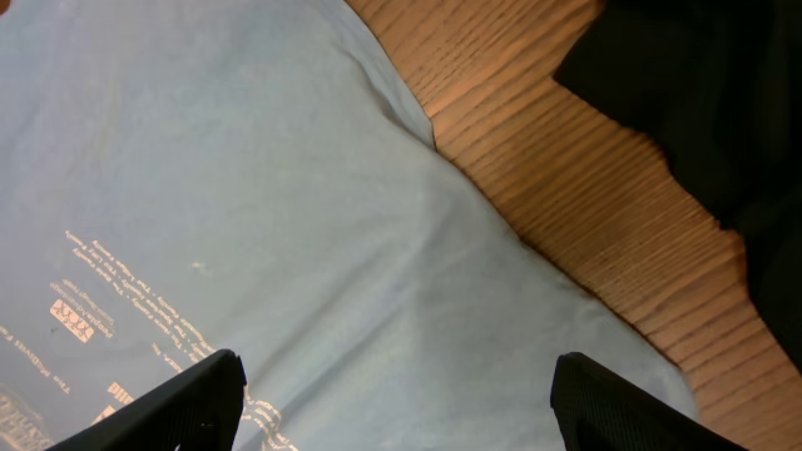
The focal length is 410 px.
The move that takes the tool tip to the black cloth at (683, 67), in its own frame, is 14.2 cm right, 5.9 cm up and 14.5 cm forward.
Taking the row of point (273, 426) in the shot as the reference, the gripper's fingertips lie above it.
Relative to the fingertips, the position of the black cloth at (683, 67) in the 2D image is higher.
